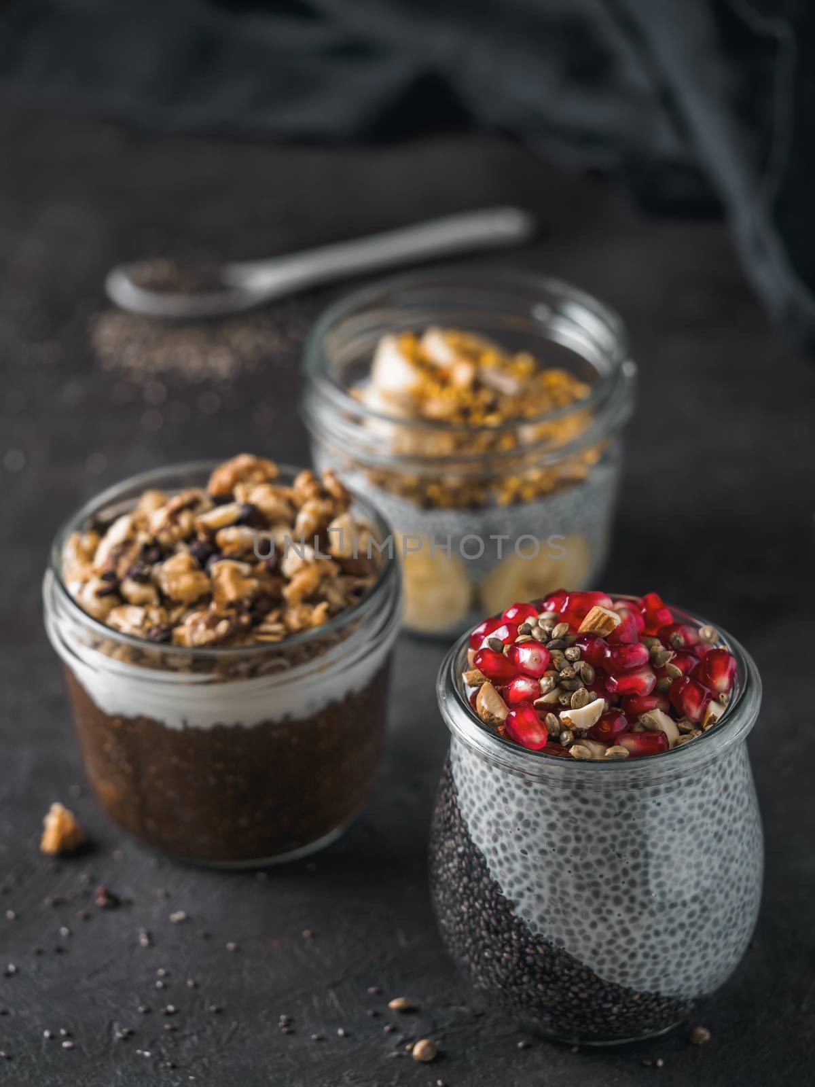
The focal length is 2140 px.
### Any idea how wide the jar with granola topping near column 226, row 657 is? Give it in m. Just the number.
0.091

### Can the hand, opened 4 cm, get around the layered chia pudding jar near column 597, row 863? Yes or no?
No.

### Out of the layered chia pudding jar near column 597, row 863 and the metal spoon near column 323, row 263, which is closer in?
layered chia pudding jar

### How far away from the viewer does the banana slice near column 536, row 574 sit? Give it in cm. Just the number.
56.1

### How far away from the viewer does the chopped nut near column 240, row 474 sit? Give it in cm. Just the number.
51.6

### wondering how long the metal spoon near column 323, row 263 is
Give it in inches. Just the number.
5.6

